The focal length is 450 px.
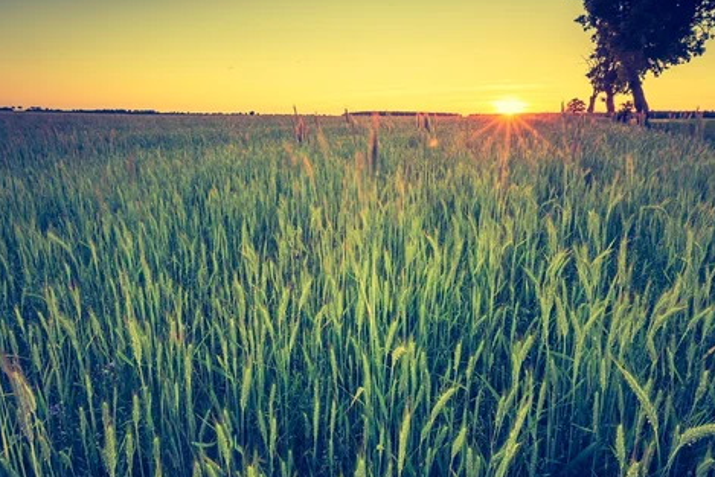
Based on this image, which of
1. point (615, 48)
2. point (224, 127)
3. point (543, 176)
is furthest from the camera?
point (615, 48)

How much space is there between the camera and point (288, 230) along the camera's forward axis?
232 centimetres

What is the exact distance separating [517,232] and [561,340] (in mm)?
946

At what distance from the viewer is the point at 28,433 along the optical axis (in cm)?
79

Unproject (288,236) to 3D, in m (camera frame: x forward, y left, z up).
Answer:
(2.44, 0.37, 0.01)

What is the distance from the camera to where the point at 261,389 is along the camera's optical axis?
118cm

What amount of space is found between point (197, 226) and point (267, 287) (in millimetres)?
985

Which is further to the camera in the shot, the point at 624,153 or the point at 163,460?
the point at 624,153

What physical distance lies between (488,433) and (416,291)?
0.58 m

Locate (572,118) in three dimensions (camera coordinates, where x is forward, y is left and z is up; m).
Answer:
(9.65, -4.71, 2.65)

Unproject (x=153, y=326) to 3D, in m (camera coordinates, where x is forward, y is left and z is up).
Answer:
(1.58, 0.71, -0.31)

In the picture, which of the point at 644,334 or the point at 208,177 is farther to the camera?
the point at 208,177

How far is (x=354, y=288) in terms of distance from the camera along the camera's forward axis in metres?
1.67

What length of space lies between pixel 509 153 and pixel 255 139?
6.03 meters

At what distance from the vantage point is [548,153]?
533 cm

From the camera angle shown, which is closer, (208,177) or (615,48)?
(208,177)

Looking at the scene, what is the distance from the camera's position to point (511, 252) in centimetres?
217

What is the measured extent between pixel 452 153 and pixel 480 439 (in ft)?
15.6

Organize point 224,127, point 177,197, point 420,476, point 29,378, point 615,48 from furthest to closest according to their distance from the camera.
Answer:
point 615,48 > point 224,127 > point 177,197 > point 29,378 > point 420,476

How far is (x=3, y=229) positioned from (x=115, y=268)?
123 centimetres

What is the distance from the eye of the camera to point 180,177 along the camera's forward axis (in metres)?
4.23

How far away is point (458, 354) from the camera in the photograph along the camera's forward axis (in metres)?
1.11

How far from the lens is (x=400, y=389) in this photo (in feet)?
3.86
